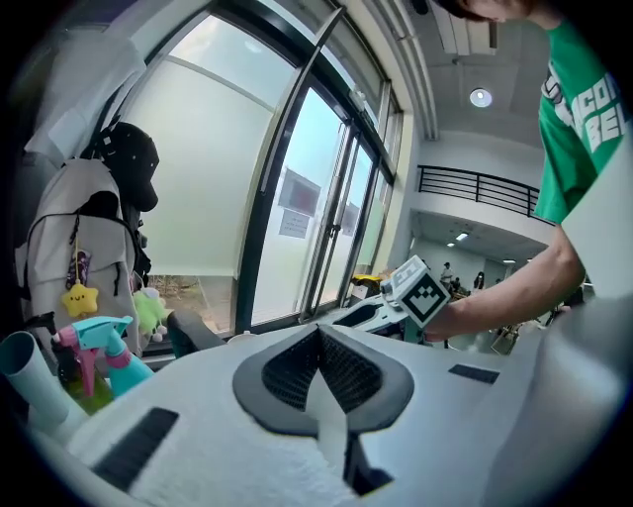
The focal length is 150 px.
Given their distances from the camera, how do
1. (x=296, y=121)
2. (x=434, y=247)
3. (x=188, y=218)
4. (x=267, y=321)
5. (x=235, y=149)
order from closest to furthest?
(x=188, y=218)
(x=235, y=149)
(x=296, y=121)
(x=267, y=321)
(x=434, y=247)

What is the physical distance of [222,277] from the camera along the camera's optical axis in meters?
0.961

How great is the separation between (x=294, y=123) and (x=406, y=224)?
11.516ft

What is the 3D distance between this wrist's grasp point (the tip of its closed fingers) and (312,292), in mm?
1597

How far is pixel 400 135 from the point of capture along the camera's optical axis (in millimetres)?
2593

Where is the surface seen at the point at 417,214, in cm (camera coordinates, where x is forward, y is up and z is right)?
(415.3, 115.6, 323.3)

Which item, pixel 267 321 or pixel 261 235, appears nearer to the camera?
pixel 261 235

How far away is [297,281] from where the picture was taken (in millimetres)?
1516

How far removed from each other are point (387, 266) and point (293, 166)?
2.580 metres

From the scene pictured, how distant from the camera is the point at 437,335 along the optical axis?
7.35 inches

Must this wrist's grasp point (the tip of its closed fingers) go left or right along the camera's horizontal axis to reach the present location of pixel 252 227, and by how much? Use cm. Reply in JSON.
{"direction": "left", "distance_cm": 42.8}

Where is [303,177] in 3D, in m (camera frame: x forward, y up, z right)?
(1.188, 0.619, -0.112)

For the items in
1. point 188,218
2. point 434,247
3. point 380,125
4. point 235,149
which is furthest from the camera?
point 434,247

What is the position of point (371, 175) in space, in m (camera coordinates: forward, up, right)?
(2.053, 1.138, 0.836)

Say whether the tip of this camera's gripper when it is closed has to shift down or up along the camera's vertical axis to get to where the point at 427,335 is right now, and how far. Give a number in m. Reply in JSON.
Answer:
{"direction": "down", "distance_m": 0.087}

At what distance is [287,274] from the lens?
1382mm

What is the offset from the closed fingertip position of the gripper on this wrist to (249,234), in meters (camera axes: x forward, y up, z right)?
(0.822, 0.162, -0.447)

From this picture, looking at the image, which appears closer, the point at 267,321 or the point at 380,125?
the point at 267,321

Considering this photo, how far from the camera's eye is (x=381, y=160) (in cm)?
206.0

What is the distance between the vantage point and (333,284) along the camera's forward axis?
2076 millimetres

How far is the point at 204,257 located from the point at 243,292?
0.369m

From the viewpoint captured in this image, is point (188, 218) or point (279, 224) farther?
point (279, 224)

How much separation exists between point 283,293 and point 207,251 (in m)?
0.810

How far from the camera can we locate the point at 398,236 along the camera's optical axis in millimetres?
2922

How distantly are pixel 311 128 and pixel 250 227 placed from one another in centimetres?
100.6

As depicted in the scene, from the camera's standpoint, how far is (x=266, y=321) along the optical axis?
1.309 meters

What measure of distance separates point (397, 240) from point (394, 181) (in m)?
1.228
